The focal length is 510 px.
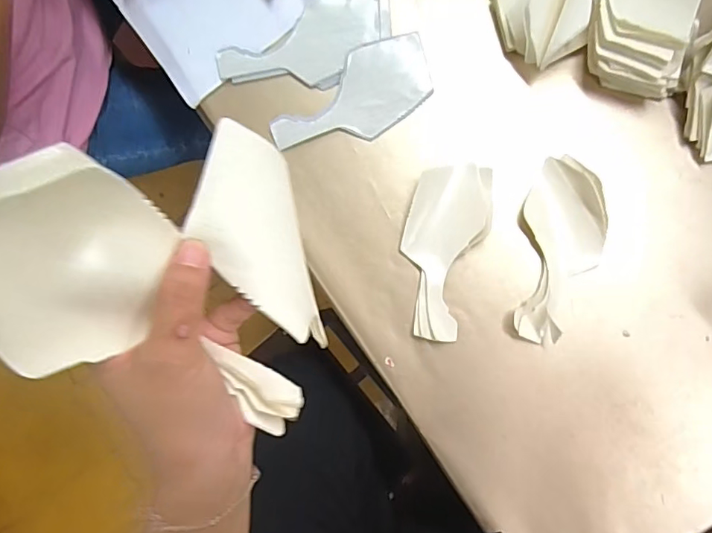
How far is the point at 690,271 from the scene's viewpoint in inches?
20.09

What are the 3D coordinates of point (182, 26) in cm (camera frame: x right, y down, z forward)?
(-19.6, -27.1, 57.9)

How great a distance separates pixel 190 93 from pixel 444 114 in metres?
0.282

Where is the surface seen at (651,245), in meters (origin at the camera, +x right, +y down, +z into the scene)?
(0.295, -0.021, 0.513)

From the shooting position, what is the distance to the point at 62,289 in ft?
0.711

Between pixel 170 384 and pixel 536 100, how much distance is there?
18.58 inches

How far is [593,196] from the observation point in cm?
49.7

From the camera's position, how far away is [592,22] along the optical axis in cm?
49.6

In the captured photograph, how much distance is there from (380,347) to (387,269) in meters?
0.081

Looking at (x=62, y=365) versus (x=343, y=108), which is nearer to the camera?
(x=62, y=365)

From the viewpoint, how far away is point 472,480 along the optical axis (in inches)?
20.42

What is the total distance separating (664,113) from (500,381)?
0.318m

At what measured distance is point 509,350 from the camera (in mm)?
521

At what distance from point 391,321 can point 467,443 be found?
0.474 ft

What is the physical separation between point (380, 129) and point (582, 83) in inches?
8.42

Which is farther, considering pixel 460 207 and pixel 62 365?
pixel 460 207

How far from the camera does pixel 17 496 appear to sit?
140.6 centimetres

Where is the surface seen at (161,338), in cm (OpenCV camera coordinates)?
(-8.7, 3.2, 23.0)

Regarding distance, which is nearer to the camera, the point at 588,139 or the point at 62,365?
the point at 62,365

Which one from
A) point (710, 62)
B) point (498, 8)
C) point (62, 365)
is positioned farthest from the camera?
point (498, 8)

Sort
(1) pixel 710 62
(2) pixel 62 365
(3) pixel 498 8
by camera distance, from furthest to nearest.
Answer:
(3) pixel 498 8 > (1) pixel 710 62 > (2) pixel 62 365

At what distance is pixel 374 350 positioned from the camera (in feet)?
1.765

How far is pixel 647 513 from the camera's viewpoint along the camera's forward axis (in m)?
0.501
